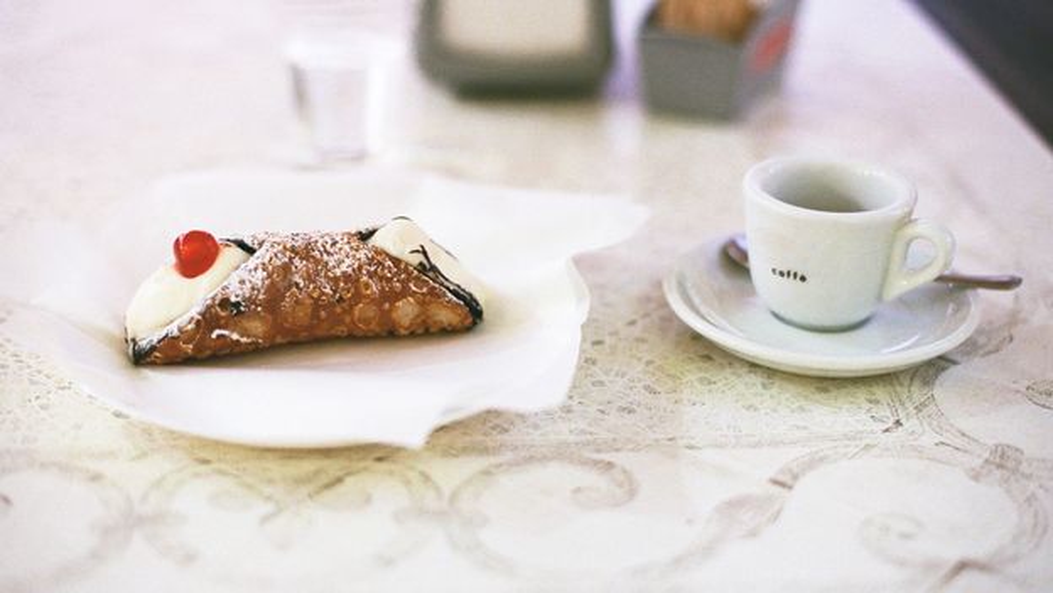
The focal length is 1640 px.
Input: Estimate depth: the espresso cup at (834, 240). Roughly is fine.
Output: 613 millimeters.
Input: What depth would a depth sensor at the camera report for point (54, 465)? Roughly is fine.
Output: 566 millimeters.
Input: What's the distance to the saucer at (804, 348) from the camera position? Roughly is fine.
Output: 626 millimeters.
Input: How far does the cup handle at (925, 272) sit from the espresso cup at (834, 240)? Roughly is fine.
Output: 40 millimeters.
Input: From the camera, how far is the cup handle at (925, 272)? Roughly is fine.
Output: 625 millimeters.
Input: Given point (598, 32) and point (1009, 455), return the one farther from the camera.
Output: Point (598, 32).
